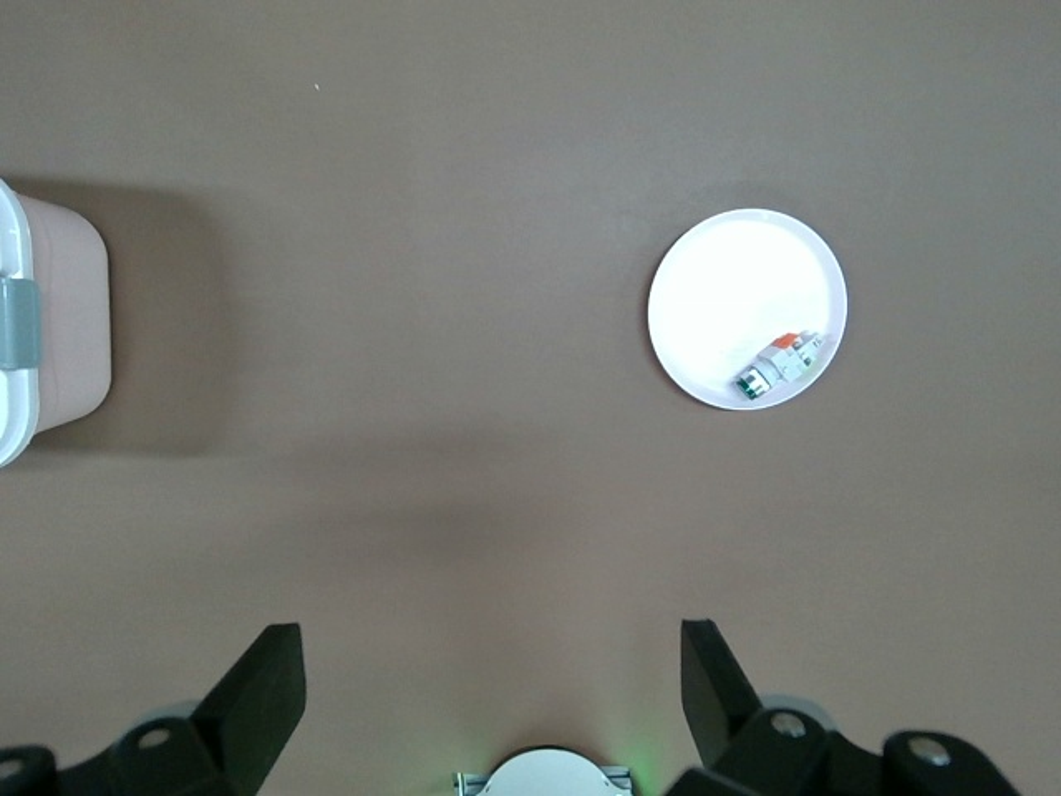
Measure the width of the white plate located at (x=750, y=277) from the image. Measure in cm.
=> About 18.3 centimetres
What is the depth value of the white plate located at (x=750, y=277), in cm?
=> About 59.8 centimetres
